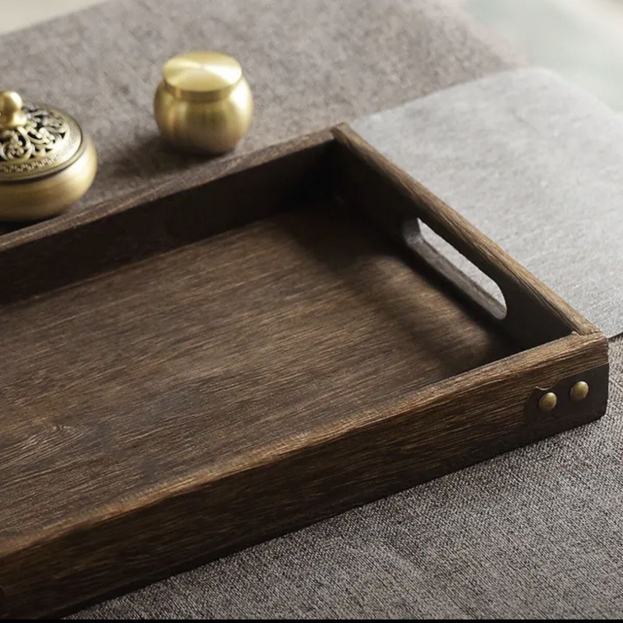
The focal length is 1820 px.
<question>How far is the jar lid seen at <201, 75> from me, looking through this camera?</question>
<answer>I'd estimate 100.9 centimeters.</answer>
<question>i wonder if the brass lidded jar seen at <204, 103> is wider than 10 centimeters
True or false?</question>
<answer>false</answer>
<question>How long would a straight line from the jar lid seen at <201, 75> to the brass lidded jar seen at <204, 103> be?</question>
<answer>Looks like 1.5 centimeters.</answer>
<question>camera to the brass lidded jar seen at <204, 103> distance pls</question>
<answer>Somewhere near 101.0 centimeters.</answer>
